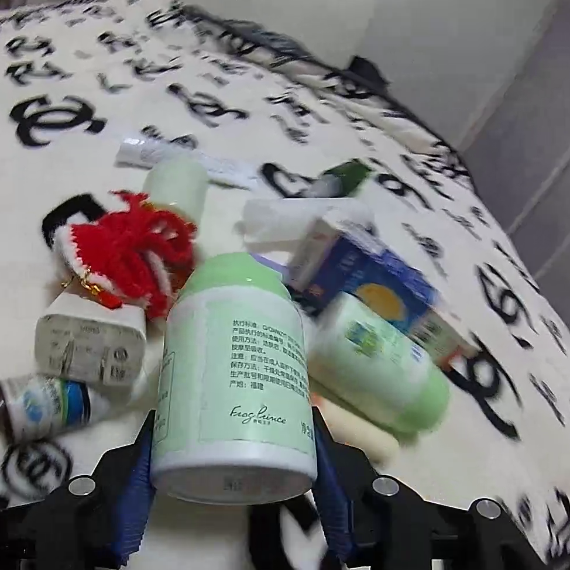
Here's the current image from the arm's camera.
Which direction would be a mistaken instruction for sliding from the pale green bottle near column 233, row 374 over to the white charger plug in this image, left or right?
right
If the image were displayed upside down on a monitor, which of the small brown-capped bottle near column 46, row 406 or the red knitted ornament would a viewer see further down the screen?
the red knitted ornament
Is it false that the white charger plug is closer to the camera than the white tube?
no
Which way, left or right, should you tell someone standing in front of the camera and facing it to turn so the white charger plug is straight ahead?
right
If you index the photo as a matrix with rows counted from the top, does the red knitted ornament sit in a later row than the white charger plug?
no
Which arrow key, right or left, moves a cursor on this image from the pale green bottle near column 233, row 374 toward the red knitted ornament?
left
